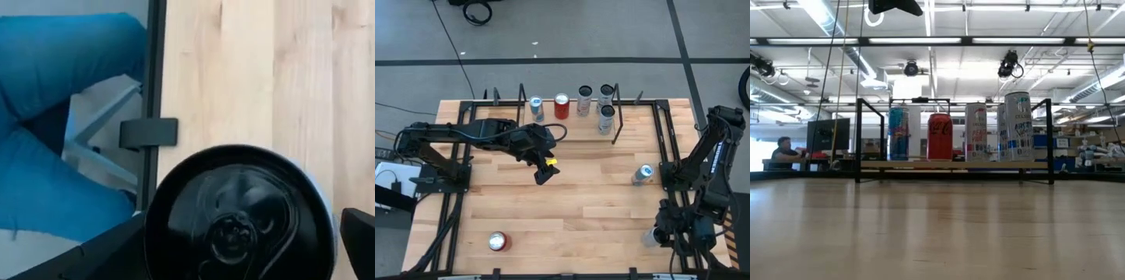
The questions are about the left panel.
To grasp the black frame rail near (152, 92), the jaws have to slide left.
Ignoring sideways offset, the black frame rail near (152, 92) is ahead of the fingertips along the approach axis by 194 millimetres.
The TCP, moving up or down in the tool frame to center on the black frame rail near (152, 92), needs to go 23 millimetres up.
